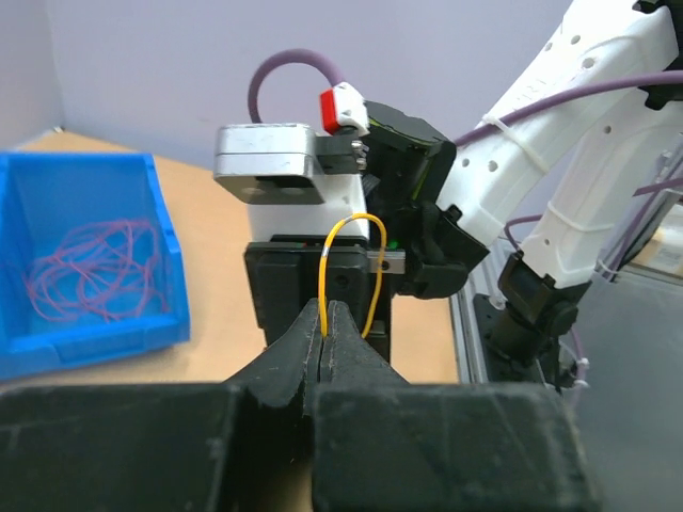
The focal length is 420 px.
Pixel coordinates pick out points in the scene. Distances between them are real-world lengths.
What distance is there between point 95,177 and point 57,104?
1.187 feet

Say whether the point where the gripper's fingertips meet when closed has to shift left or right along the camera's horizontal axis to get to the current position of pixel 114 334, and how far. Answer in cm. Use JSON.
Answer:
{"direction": "left", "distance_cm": 19.8}

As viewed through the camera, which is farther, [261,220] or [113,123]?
[113,123]

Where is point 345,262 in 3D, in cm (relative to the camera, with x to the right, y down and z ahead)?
(0.0, 0.0, 18.9)

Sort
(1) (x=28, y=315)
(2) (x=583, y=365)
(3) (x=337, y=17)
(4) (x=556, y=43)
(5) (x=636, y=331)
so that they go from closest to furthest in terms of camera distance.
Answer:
(4) (x=556, y=43)
(1) (x=28, y=315)
(2) (x=583, y=365)
(3) (x=337, y=17)
(5) (x=636, y=331)

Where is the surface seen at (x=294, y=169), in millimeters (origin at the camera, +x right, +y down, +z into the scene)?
(-20, -36, 162)

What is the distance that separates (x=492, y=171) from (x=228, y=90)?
0.540 meters

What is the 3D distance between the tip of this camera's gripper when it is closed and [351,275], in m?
0.040

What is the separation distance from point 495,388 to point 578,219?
0.417m

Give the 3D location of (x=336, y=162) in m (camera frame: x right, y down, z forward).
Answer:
(-0.003, -0.042, 0.175)

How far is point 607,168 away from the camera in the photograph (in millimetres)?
358

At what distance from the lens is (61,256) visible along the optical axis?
1.592 ft

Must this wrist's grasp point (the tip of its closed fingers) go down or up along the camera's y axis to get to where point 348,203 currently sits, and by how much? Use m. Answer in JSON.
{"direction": "up", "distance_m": 0.044}

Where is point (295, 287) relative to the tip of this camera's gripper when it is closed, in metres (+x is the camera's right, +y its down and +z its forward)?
(-0.017, -0.004, 0.043)

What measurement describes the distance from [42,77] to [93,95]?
0.240 ft

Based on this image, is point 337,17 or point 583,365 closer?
point 583,365

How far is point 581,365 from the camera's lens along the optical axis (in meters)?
0.546

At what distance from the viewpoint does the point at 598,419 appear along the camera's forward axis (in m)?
0.497

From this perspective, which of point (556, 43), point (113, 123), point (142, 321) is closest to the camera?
point (556, 43)

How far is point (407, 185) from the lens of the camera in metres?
0.251

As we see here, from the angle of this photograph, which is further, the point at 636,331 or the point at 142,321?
the point at 636,331

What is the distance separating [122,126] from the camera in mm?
748

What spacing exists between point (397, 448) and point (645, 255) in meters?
0.919

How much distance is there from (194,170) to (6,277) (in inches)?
16.54

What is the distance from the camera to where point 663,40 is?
0.860 ft

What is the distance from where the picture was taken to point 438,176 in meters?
0.272

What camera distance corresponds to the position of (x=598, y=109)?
11.29 inches
